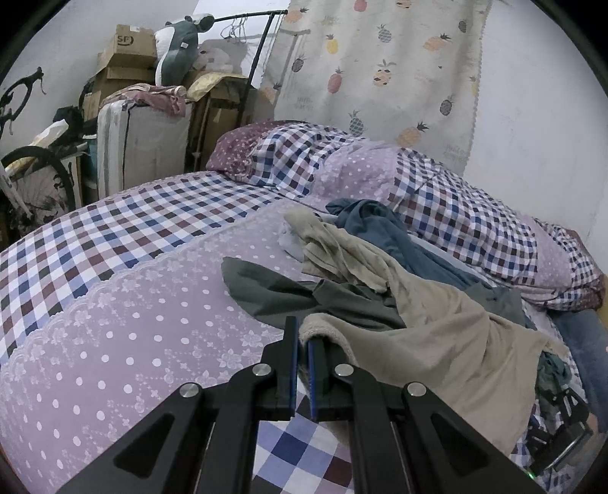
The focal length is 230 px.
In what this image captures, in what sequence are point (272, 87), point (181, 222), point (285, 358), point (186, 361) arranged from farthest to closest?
point (272, 87) → point (181, 222) → point (186, 361) → point (285, 358)

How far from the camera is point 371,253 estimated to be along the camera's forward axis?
0.36 metres

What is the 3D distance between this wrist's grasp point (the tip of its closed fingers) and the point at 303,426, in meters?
0.12

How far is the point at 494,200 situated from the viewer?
0.68m

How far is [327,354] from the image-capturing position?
90 mm

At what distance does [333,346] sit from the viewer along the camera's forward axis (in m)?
0.10

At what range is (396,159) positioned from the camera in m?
0.65

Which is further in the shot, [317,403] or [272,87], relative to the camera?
[272,87]

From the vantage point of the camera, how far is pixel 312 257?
1.281 feet

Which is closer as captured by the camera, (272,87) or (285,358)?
(285,358)

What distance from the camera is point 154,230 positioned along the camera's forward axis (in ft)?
1.22

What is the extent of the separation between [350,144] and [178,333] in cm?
78.9

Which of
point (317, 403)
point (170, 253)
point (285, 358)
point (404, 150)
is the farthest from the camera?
point (404, 150)

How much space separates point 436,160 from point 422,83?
407mm

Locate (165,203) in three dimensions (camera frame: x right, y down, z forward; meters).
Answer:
(-0.311, -0.140, 0.466)

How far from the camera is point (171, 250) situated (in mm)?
343

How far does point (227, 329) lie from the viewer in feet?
0.83

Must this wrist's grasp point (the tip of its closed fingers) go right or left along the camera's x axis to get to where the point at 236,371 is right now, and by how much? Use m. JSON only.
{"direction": "left", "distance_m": 0.062}

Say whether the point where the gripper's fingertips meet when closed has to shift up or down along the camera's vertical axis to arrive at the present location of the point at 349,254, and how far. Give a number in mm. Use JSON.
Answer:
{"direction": "up", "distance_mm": 49}

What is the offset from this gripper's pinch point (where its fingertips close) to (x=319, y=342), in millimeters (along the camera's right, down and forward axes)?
(9, -1, -34)

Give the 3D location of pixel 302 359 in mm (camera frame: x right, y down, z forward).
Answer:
(1, 42, 96)

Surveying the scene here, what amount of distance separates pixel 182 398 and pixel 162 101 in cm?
108.4

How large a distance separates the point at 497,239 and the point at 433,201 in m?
0.27

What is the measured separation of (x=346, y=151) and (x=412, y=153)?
0.911 ft

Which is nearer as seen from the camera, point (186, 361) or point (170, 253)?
point (186, 361)

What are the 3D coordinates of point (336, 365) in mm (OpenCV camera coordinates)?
(14, 38, 81)

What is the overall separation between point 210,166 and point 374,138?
0.77 m
